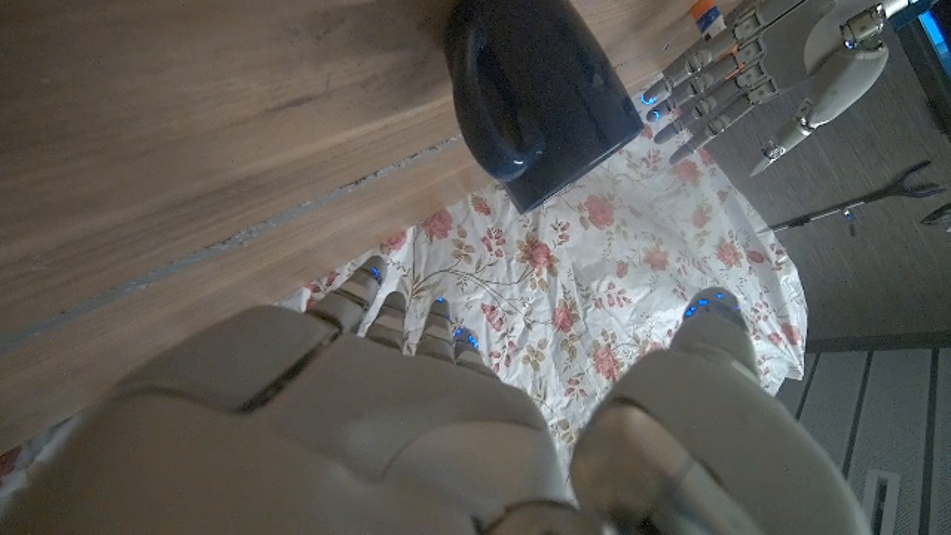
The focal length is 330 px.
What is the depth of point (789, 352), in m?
0.896
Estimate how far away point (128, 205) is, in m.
0.159
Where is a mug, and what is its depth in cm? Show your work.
Pixel: (538, 82)
Edge pixels: (460, 128), (595, 38)
Apparent size = √((595 - 460)² + (128 - 38)²) = 162 px
True size ≈ 7.7 cm
Depth = focal length × true size / apparent size = 330 × 7.7 / 162 = 15.7 cm
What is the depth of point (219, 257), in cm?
25.8
